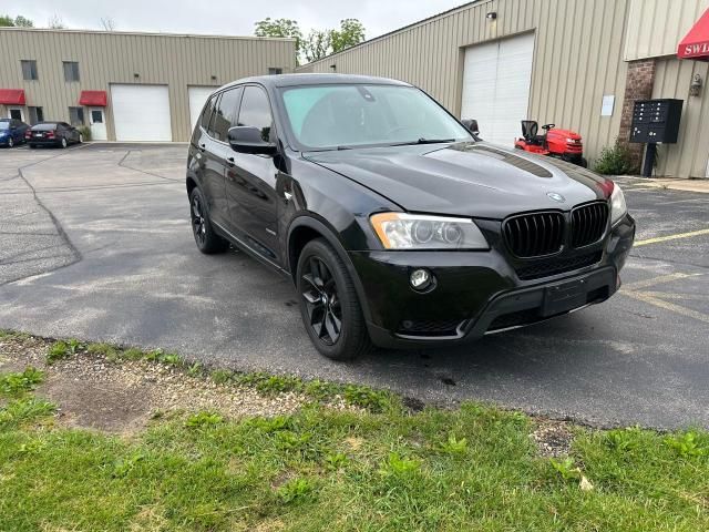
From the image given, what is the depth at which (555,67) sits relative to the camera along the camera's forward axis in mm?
15000

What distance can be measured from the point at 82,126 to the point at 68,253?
35248 mm

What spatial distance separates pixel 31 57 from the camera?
119ft

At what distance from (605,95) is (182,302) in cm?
1274

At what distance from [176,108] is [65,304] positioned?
119 feet

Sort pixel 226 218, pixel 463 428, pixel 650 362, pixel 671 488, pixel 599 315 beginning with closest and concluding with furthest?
pixel 671 488 → pixel 463 428 → pixel 650 362 → pixel 599 315 → pixel 226 218

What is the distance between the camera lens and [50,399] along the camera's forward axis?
3035 millimetres

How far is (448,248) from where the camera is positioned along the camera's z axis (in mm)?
2744

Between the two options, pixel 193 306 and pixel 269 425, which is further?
pixel 193 306

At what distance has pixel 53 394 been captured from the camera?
3.10 metres

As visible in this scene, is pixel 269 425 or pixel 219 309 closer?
pixel 269 425

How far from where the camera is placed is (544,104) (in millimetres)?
15641

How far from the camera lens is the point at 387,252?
2.78 m

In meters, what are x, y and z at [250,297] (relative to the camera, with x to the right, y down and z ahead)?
(-0.90, 0.27, 4.74)

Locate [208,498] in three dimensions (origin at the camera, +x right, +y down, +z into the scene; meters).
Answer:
(-0.58, 0.93, 2.20)

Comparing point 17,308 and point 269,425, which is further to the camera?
point 17,308

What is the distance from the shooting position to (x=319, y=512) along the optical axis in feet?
6.96

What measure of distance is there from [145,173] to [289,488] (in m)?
16.3

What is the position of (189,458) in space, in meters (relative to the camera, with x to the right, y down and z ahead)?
(-0.74, 0.86, 2.46)

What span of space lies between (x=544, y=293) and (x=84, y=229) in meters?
6.91

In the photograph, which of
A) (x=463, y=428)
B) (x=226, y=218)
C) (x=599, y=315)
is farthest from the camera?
(x=226, y=218)

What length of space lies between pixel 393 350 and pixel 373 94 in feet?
6.85

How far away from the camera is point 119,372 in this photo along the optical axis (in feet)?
11.1
